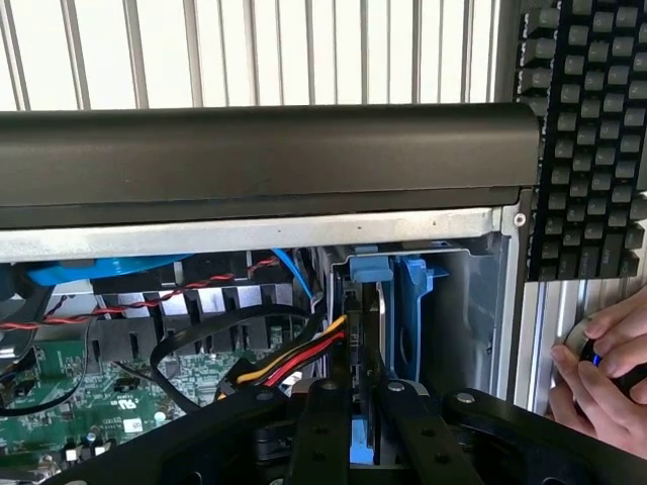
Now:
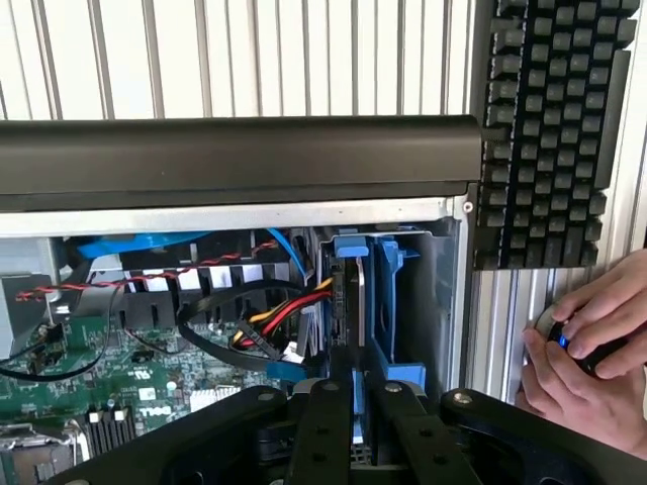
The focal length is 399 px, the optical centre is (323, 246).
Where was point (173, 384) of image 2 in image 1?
[162, 414]
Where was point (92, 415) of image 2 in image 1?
[69, 453]
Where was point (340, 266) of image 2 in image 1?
[355, 292]
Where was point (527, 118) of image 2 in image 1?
[562, 111]
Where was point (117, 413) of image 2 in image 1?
[98, 449]
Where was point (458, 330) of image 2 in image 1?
[504, 371]
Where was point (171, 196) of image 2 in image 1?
[141, 210]
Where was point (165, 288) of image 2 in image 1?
[146, 314]
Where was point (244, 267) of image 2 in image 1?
[239, 288]
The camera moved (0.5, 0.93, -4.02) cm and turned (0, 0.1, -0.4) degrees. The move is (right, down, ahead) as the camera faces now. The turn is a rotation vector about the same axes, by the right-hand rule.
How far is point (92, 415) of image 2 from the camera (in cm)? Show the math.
In image 1: (69, 453)
Lens distortion: small
With the camera's turn undone = (69, 453) rotated by (0, -0.1, 0.4) degrees = (67, 451)
Shift in y = 451 - 415 = 36 px
Pixels from centre = 451 - 246 = 205 px
Depth = (focal length * move down - pixels from centre * move ahead) / shift = (399 * 0.93 - 205 * (-4.02)) / 36 = (371.07 - (-824.1)) / 36 = 1195.17 / 36 = 33.2 cm
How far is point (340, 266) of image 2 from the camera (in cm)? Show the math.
In image 1: (355, 292)
Lens distortion: small
With the camera's turn undone = (355, 292) rotated by (0, -0.1, 0.4) degrees = (354, 292)
Shift in y = 292 - 266 = 26 px
Pixels from centre = 292 - 246 = 46 px
Depth = (focal length * move down - pixels from centre * move ahead) / shift = (399 * 0.93 - 46 * (-4.02)) / 26 = (371.07 - (-184.92)) / 26 = 555.99 / 26 = 21.4 cm
